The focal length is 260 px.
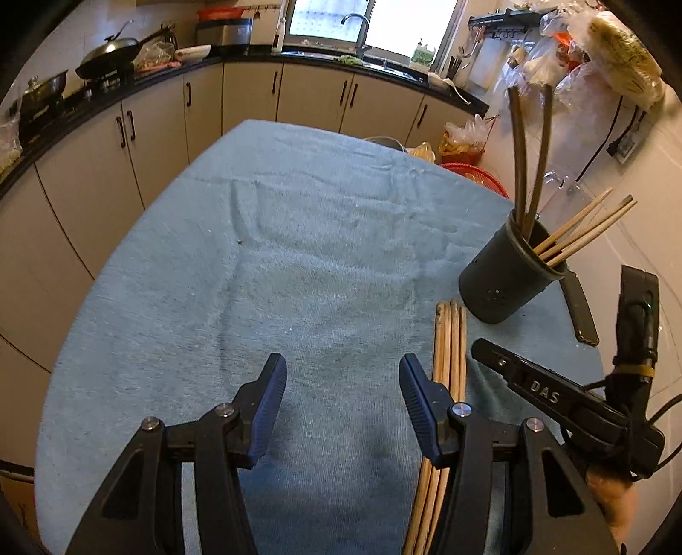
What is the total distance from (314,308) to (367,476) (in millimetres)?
136

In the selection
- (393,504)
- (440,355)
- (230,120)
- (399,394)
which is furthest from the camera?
(230,120)

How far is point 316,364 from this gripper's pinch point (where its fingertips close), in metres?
0.061

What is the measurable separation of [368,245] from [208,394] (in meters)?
0.204

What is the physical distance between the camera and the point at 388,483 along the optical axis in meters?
0.145

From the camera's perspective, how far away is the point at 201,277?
0.663 feet

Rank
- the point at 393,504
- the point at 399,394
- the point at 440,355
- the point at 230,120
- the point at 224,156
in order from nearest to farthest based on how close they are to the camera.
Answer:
the point at 393,504 < the point at 399,394 < the point at 440,355 < the point at 224,156 < the point at 230,120

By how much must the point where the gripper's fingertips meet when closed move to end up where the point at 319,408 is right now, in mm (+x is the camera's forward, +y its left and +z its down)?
(37, 15, 45)

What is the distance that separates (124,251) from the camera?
19.3 centimetres

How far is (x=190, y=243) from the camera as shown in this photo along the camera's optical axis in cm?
21.8

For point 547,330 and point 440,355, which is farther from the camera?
point 547,330

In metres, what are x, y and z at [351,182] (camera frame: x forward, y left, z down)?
(0.332, -0.014, -0.150)

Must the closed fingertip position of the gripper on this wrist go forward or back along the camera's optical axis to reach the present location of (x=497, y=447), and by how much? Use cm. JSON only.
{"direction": "back", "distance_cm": 7.1}

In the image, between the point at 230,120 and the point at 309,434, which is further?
the point at 230,120

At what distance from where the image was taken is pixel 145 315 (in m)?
0.169

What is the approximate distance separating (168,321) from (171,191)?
180 millimetres

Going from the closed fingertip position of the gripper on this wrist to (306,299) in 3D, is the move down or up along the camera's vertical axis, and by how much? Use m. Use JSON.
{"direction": "up", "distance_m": 0.029}

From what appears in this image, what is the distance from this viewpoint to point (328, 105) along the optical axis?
1117 mm

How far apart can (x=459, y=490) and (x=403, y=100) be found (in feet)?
4.779

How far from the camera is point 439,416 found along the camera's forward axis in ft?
0.242

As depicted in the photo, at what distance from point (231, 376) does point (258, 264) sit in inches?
4.00

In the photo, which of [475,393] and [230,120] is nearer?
[475,393]

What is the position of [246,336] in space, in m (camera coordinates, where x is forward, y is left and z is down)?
(0.185, 0.070, 0.032)

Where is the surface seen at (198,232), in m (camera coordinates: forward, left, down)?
(0.228, 0.142, -0.061)

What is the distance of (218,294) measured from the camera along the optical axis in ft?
0.649

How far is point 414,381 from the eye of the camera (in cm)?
9.5

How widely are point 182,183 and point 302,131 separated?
0.248 meters
